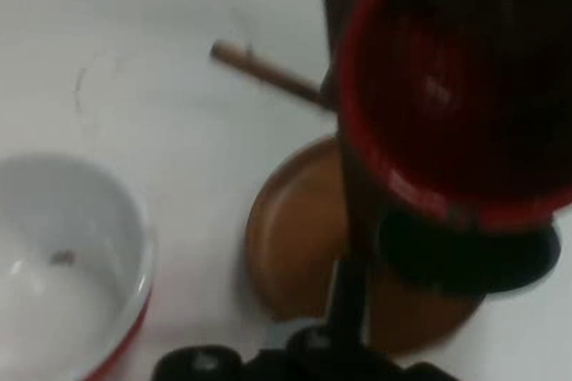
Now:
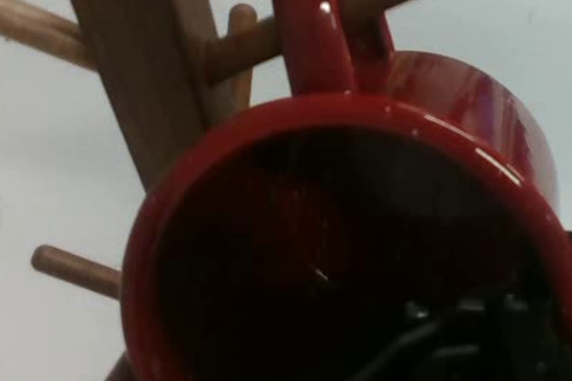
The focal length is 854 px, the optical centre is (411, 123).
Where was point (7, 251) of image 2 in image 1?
[130, 91]
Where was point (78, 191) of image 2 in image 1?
[182, 44]
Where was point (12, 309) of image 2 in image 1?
[139, 135]
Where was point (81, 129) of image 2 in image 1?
out of view
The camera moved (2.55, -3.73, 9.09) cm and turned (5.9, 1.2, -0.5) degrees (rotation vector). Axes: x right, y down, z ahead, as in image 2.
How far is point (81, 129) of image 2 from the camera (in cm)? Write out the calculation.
Match in image 1: out of view, so can't triangulate
Depth ≈ 56.3 cm
